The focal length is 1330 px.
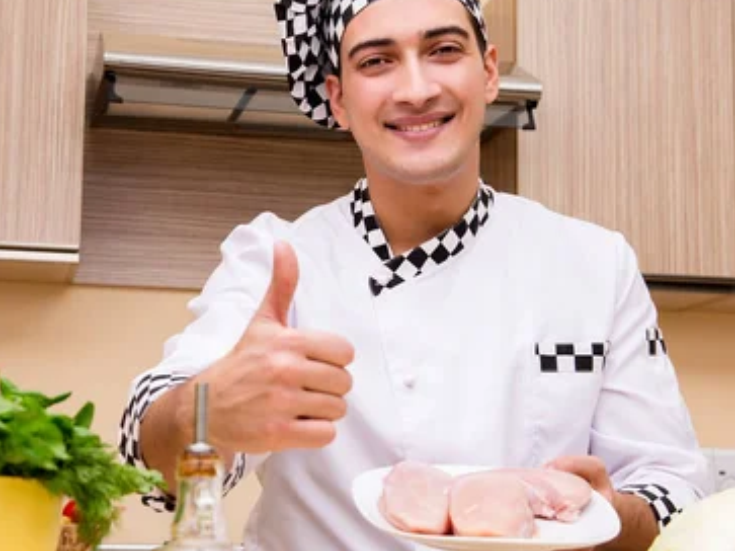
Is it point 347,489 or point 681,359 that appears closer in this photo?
point 347,489

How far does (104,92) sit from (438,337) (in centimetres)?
131

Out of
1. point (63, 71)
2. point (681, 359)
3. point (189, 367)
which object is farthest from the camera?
point (681, 359)

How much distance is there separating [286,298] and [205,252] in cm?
184

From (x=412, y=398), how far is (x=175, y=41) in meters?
1.32

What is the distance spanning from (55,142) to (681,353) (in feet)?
5.17

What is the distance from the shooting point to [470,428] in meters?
1.61

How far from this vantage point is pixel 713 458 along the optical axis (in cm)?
308

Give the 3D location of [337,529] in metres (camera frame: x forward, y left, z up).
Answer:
(1.57, 0.04, -0.30)

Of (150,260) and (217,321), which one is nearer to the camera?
(217,321)

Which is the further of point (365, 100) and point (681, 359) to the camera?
point (681, 359)

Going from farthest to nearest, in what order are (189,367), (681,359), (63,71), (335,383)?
1. (681,359)
2. (63,71)
3. (189,367)
4. (335,383)

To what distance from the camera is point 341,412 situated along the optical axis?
46.2 inches

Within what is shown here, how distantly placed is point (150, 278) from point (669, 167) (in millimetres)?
1174

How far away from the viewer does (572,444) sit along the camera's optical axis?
164 centimetres

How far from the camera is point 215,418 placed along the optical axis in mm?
1225

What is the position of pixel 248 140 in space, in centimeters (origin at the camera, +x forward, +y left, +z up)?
(308, 28, 31)

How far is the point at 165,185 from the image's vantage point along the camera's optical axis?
3.01 metres

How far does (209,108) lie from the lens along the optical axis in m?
2.75

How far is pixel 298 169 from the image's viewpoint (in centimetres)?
310

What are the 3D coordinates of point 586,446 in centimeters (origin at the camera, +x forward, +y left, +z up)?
(165, -27, -21)

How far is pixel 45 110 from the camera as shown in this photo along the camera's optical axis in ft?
8.77

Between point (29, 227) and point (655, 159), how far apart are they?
1.36 meters
